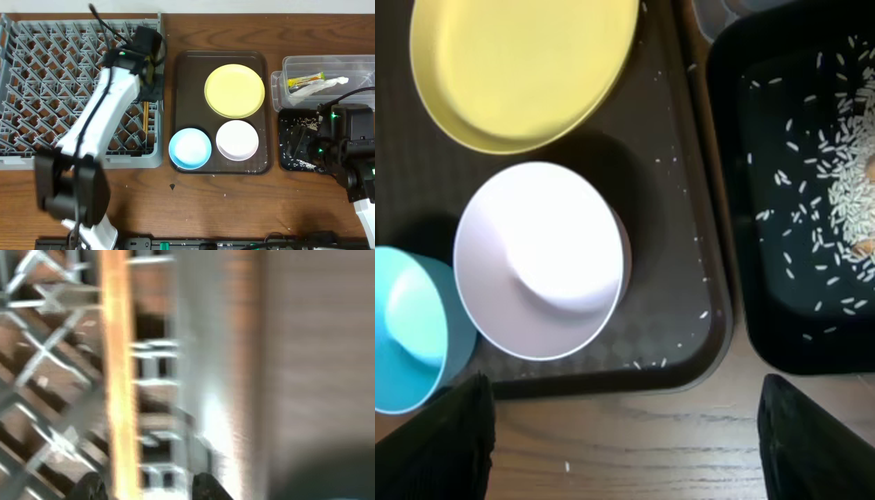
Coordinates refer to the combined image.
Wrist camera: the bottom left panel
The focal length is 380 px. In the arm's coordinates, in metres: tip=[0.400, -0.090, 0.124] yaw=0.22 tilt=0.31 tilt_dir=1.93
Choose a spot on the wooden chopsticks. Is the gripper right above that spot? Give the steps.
Wooden chopsticks: pixel (116, 359)
Going straight down, the gripper lands at: (149, 390)
Error right in the image ≈ -0.017 m
Error up in the image ≈ 0.018 m
Image right, in the arm's axes = (cos(yaw), sin(yaw)) = (cos(0.22), sin(0.22)) = (0.976, 0.218)
Image up, in the arm's axes = (-sin(yaw), cos(yaw)) = (-0.218, 0.976)
Move = error right × image right + error up × image up = -0.017 × (0.976, 0.218) + 0.018 × (-0.218, 0.976) = (-0.021, 0.014) m
Target = tip + move = (0.400, -0.090) + (-0.021, 0.014) = (0.379, -0.076) m
Distance to move = √((-0.021)² + 0.014²) = 0.025 m
Lined up (within 0.02 m)? 0.025 ≥ 0.02, so no
